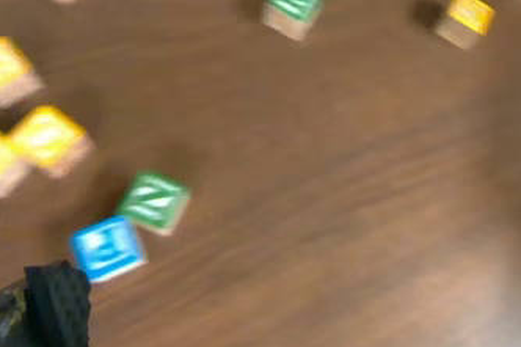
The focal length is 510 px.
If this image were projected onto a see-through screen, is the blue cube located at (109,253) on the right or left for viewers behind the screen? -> Right
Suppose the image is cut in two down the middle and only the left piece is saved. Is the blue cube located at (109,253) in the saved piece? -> Yes
